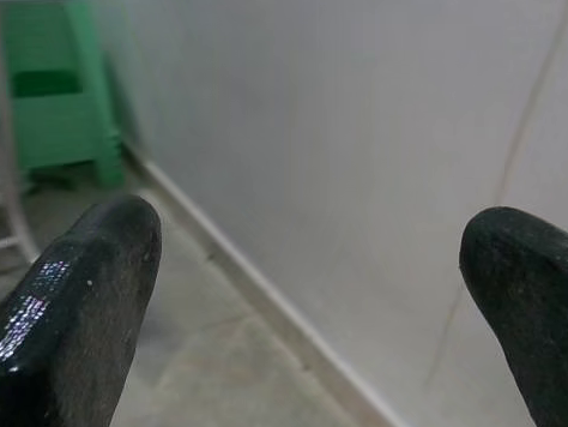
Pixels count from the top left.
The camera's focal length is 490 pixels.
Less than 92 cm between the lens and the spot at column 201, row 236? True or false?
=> False.
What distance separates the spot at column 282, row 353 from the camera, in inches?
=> Looks like 39.6 in.
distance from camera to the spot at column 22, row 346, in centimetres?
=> It's about 6.0 cm away.
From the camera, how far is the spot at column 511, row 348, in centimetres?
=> The camera is 8.7 cm from the spot at column 511, row 348.
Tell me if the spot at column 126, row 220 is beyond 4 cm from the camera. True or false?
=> True.
